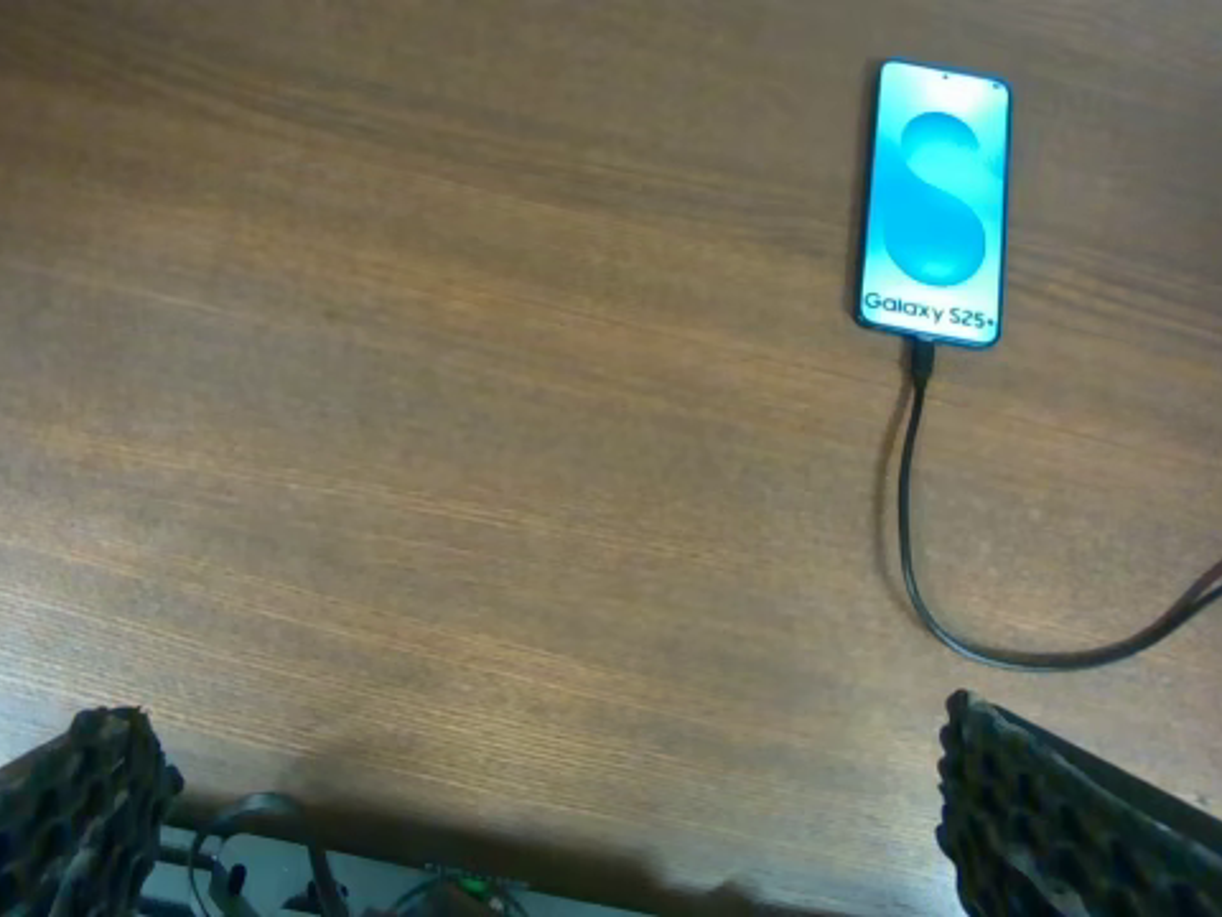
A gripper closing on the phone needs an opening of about 2.8 inches.
